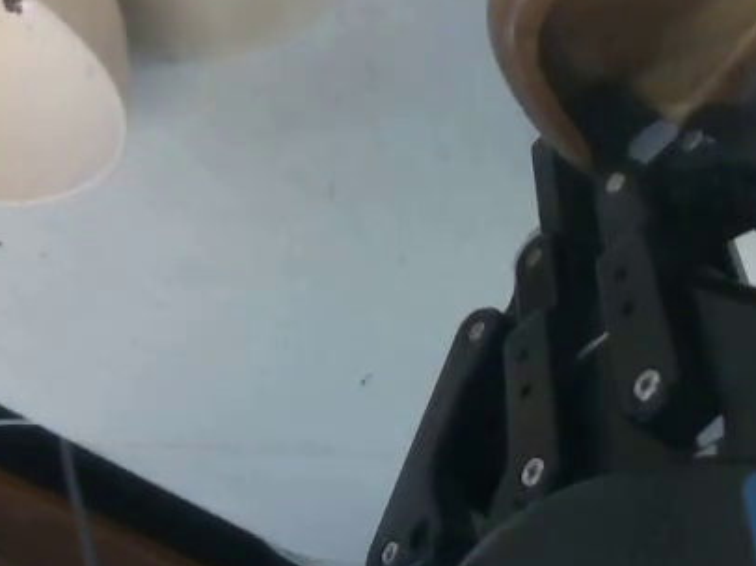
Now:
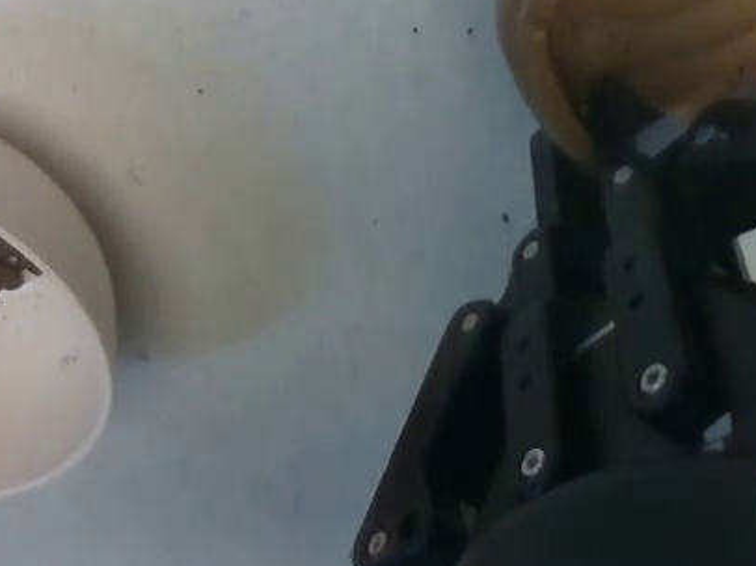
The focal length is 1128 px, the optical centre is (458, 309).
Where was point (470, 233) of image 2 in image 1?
out of view
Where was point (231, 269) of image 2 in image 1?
out of view
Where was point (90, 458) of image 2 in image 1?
[133, 151]
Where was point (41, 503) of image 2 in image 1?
[97, 189]
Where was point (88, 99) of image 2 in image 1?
out of view
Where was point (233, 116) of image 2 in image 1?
out of view
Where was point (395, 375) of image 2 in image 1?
[410, 78]
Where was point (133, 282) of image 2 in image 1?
out of view
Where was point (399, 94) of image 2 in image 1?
out of view
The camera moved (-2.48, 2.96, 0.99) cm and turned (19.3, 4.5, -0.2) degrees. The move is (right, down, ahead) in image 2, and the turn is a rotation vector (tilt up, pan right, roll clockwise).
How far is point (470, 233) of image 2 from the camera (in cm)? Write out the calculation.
Same point in image 1: out of view, so can't triangulate
Depth by eye ≈ 32.1 cm
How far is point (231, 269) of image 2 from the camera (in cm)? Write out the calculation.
Same point in image 1: out of view, so can't triangulate
Depth by eye ≈ 33.5 cm
